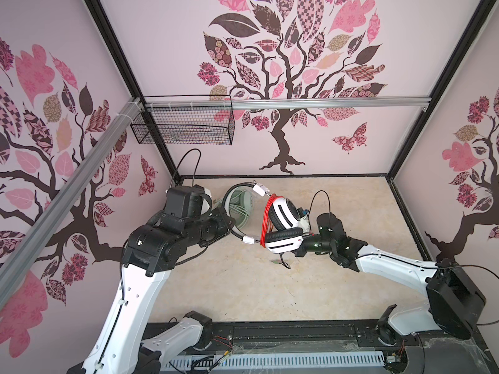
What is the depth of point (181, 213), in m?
0.419
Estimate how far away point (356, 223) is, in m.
1.041
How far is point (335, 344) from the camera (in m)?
0.742
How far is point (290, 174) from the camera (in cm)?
126.0
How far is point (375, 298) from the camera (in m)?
0.838
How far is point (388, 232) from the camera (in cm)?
102.4
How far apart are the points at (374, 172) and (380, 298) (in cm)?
70.6
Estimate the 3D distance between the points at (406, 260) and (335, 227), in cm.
18.1
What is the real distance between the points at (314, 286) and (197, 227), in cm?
57.6
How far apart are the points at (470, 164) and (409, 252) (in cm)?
40.4
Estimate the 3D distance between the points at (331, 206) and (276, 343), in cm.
63.5
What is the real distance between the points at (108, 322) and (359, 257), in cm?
53.8
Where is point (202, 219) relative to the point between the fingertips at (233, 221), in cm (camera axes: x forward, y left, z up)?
-12.6, 4.6, 1.8
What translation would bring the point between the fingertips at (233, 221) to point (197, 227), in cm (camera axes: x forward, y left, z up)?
-15.9, 4.6, 0.4
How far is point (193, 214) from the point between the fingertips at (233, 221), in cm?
19.8
